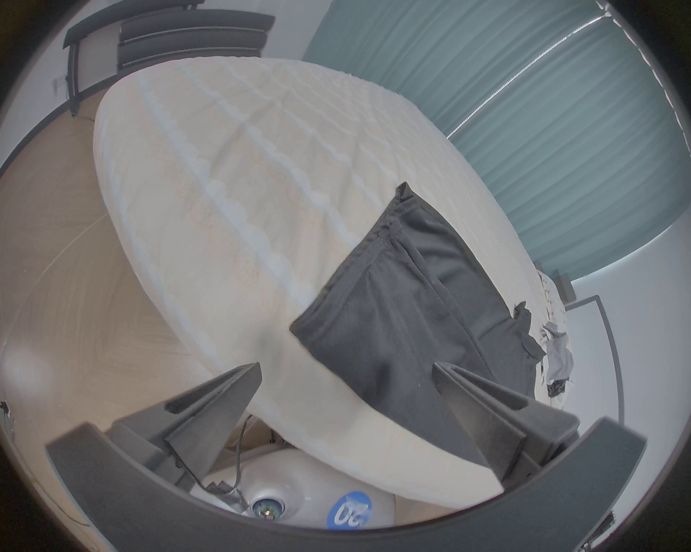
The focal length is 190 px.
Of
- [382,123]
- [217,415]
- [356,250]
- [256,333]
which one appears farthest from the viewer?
[382,123]

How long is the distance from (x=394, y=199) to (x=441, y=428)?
10.86 inches

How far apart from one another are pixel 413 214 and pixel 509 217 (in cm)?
165.9

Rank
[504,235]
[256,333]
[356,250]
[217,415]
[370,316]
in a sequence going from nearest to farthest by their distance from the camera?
1. [217,415]
2. [256,333]
3. [370,316]
4. [356,250]
5. [504,235]

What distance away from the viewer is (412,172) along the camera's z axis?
1.014 ft

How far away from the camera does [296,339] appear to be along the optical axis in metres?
0.120

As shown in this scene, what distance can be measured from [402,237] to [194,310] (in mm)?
203

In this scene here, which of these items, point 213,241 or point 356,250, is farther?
point 356,250

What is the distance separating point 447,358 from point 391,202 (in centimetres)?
19.4

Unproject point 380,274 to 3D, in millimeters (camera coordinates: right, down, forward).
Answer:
(33, -1, 168)

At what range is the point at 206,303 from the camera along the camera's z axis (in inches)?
3.97

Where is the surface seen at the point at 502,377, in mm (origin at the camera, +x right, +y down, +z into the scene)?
(262, 169, 229)

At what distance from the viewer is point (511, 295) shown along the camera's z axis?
1.282ft

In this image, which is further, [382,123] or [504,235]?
[504,235]

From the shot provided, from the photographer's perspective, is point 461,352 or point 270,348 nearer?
point 270,348

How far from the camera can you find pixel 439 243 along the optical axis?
24.3cm

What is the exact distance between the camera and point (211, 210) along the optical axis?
11.5 cm

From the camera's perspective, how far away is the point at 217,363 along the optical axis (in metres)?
0.098

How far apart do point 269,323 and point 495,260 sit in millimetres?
520

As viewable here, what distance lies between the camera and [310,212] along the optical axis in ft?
0.525

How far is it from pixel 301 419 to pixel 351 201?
205 millimetres

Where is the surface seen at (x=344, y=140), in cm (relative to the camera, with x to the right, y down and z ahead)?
(0.0, -19.8, 23.6)

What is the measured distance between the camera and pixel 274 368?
0.363 ft
